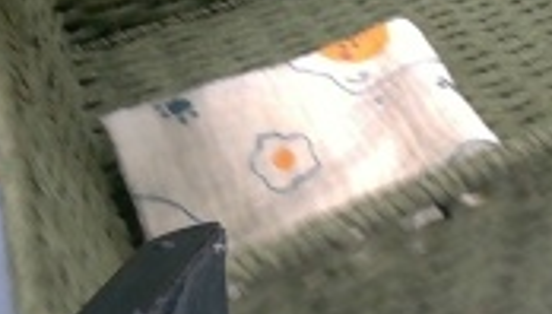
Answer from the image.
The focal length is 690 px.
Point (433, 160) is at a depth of 262 mm.
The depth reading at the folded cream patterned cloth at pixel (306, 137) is 291 mm.
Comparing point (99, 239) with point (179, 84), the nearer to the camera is point (99, 239).
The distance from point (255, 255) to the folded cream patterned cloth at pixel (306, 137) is 156 mm.
